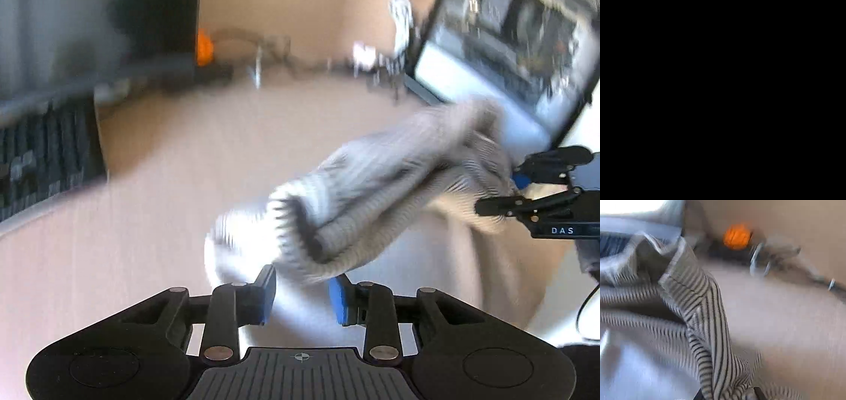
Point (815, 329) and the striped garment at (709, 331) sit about 10.4 in from each other.
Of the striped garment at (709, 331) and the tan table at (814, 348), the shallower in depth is the striped garment.
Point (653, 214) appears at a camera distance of 15.6 in.
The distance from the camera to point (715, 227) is 21.8 in.
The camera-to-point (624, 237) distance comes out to 20.4 in.
